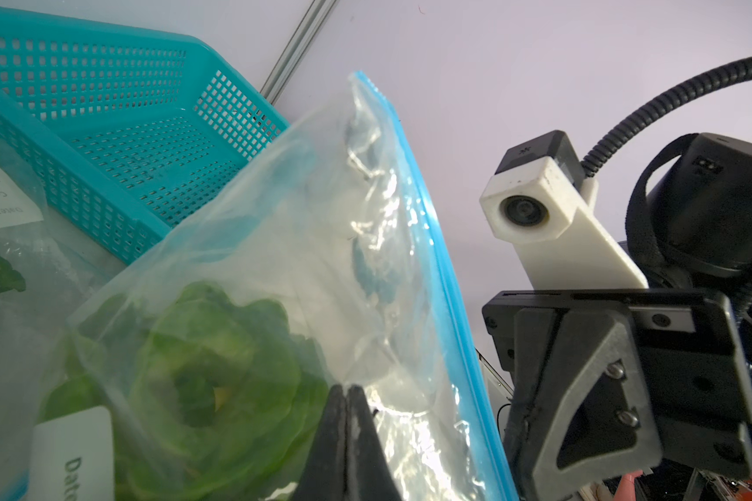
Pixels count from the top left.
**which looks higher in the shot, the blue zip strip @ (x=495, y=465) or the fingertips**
the fingertips

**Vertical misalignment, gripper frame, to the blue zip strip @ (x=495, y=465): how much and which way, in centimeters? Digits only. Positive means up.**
-2.4

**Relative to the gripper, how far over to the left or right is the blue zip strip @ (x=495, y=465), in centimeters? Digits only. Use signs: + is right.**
5.0

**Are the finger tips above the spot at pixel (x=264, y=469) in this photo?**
yes

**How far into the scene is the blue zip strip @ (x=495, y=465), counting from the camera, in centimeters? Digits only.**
10.1

